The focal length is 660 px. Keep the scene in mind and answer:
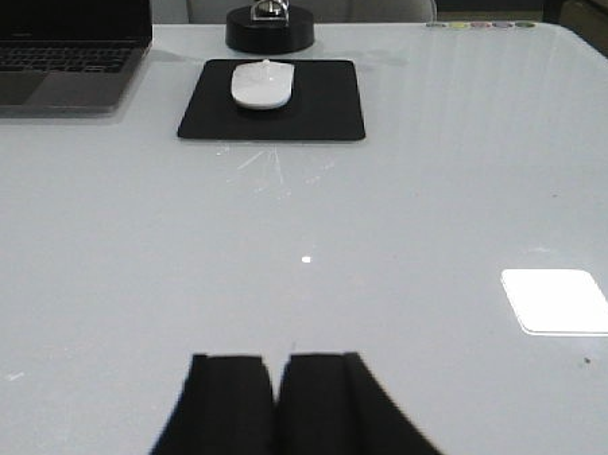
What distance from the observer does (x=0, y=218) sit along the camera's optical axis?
453mm

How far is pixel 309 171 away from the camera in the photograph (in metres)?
0.521

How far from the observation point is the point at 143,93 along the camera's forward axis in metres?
0.651

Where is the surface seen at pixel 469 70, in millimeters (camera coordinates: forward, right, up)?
(719, 175, 167)

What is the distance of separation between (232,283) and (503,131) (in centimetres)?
31.2

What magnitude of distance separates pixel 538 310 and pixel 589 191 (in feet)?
0.512

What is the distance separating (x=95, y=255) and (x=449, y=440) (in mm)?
242

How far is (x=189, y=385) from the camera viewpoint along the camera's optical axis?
10.4 cm

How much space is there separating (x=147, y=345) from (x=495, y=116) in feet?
1.324

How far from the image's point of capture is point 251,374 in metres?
0.107

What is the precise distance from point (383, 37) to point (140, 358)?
23.27 inches

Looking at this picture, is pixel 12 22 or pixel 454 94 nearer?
pixel 454 94

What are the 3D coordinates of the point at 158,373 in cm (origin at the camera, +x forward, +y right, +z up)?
(33.3, -7.4, -7.4)

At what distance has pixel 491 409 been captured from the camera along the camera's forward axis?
320 millimetres

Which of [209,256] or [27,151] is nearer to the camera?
[209,256]

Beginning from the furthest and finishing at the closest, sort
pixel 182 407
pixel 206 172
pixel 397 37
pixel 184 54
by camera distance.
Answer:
pixel 397 37
pixel 184 54
pixel 206 172
pixel 182 407

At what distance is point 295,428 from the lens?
96 mm

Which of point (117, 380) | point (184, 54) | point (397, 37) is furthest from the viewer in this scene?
point (397, 37)

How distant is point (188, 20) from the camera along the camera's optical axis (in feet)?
3.337

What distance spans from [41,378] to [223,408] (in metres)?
0.264

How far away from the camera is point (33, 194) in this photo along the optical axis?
482mm

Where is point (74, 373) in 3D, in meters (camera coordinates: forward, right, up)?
(0.332, -0.116, -0.074)
